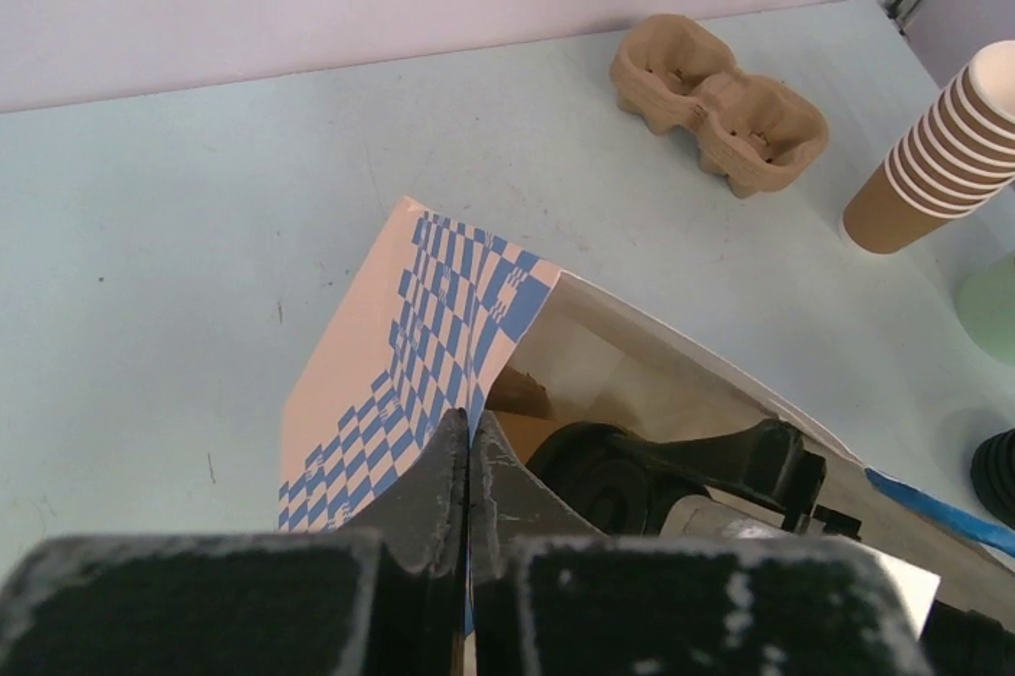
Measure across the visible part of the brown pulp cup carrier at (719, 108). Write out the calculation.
Actual span: about 21.2 cm
Opposite edges: (624, 37), (801, 170)
Span in pixels = sqrt((801 - 624)^2 + (170 - 37)^2) = 221 px
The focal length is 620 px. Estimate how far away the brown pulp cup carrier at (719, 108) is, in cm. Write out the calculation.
Distance from the camera = focal length * actual span / span in pixels = 620 * 21.2 / 221 = 59.5 cm
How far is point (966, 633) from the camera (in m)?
0.168
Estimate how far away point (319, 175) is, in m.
0.590
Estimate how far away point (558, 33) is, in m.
0.688
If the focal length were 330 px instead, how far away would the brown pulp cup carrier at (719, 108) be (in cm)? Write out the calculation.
Distance from the camera = focal length * actual span / span in pixels = 330 * 21.2 / 221 = 31.7 cm
